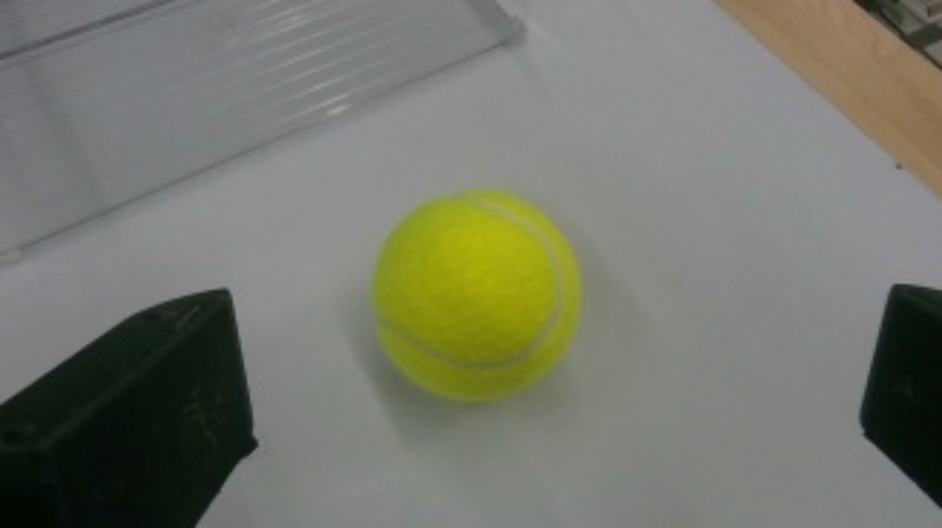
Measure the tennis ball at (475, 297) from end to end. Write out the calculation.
Actual size ~ 6.4 cm
Endpoints: (475, 190), (475, 400)
Size in the image = 400 - 190 = 210 px
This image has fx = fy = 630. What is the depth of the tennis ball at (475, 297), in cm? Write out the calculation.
Depth = focal length * actual size / size in the image = 630 * 6.4 / 210 = 19.2 cm
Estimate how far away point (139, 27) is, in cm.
29.8
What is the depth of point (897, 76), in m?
0.339
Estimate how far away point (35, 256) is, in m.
0.239
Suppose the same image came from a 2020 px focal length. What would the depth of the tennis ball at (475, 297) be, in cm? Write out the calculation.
Depth = focal length * actual size / size in the image = 2020 * 6.4 / 210 = 61.6 cm
